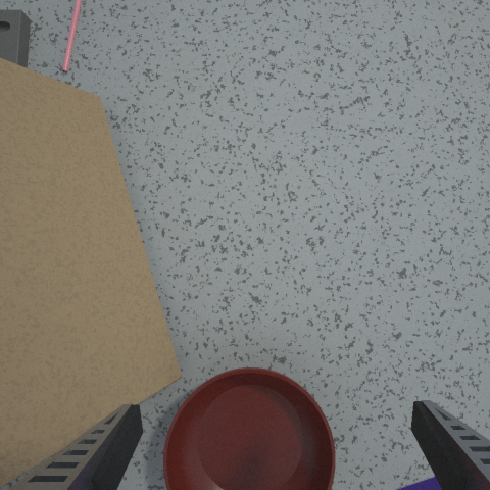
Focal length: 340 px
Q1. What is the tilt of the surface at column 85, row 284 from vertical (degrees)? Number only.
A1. 29

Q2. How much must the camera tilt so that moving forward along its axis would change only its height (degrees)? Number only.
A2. 7

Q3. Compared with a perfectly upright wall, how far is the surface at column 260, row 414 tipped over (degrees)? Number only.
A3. 90

